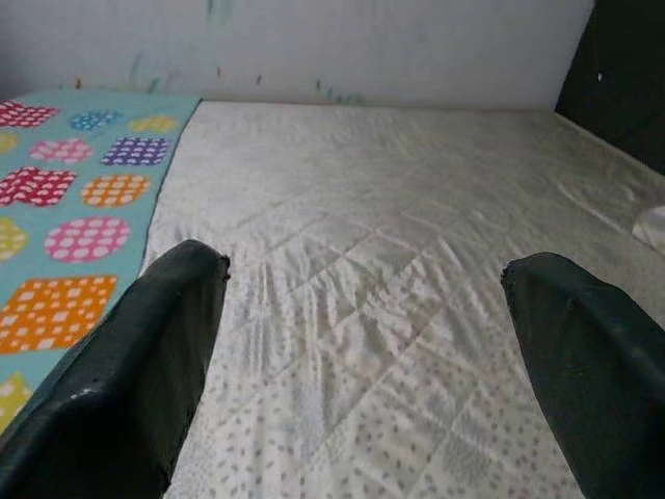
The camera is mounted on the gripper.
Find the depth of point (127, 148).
Looks like 97.2 centimetres.
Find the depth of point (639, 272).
Looks like 76.2 centimetres.
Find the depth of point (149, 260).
Looks like 67.5 centimetres.
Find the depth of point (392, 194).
Looks like 91.2 centimetres.
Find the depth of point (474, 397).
Looks like 51.3 centimetres.
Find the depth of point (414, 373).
Looks like 53.4 centimetres.
